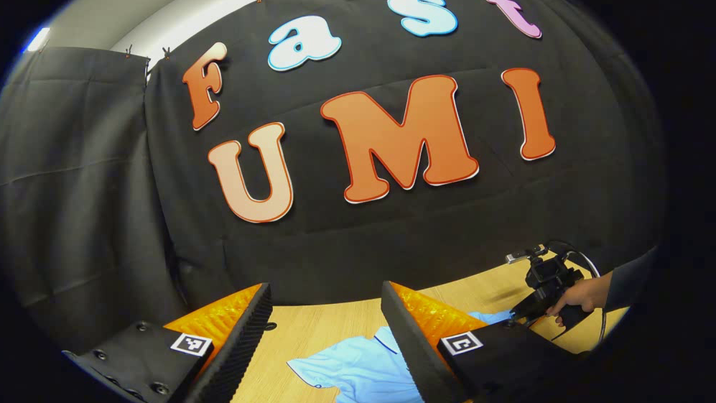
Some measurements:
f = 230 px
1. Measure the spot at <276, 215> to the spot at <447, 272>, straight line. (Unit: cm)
58.2 centimetres.
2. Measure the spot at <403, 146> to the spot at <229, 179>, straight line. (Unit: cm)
55.9 centimetres.
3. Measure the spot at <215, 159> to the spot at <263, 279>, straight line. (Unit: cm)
51.2 centimetres.
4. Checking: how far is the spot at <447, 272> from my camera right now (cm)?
68.0 centimetres.
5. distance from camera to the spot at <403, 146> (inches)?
22.7 inches.
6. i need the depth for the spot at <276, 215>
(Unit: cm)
67.0 centimetres.
